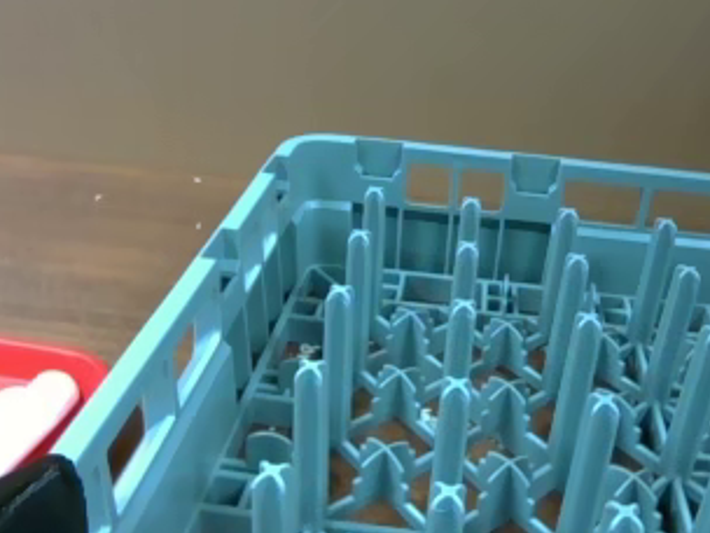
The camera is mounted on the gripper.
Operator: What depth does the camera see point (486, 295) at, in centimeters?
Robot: 46.5 centimeters
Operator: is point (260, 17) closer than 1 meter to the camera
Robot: Yes
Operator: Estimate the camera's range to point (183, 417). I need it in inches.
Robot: 11.8 inches
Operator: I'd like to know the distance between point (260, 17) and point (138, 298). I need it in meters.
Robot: 0.240 meters
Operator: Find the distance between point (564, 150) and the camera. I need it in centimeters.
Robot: 59.2 centimeters
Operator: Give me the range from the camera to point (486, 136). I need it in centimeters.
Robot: 59.9 centimeters
